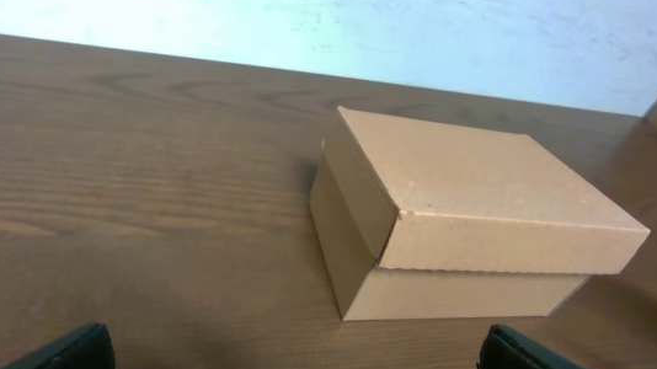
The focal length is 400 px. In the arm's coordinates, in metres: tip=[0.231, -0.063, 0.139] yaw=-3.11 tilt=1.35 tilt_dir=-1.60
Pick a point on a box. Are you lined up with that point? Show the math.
Box: pixel (469, 230)
Going straight down, the gripper lands: below the picture
Error right in the picture: about 0.118 m
Error up in the picture: about 0.120 m
Picture right, in the arm's axes = (cos(yaw), sin(yaw)) = (cos(-3.11), sin(-3.11)) = (-1.000, -0.032)
Picture up, in the arm's axes = (-sin(yaw), cos(yaw)) = (0.032, -1.000)
Move = error right * picture right + error up * picture up = 0.118 * (-1.000, -0.032) + 0.120 * (0.032, -1.000) = (-0.114, -0.124) m
New position = tip + move = (0.231, -0.063) + (-0.114, -0.124) = (0.117, -0.187) m
Length of the move = sqrt((-0.114)^2 + (-0.124)^2) = 0.168 m
Lined up (within 0.02 m)? 0.168 >= 0.02, so no
